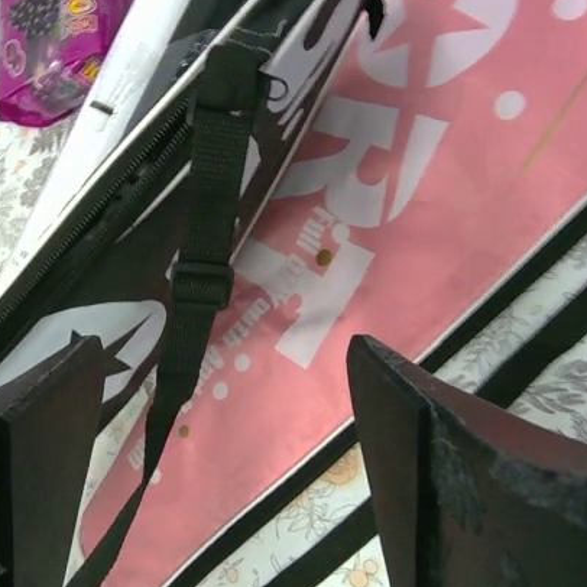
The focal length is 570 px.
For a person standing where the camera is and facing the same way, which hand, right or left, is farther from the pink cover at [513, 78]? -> left
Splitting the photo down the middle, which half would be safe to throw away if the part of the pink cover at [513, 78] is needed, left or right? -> left
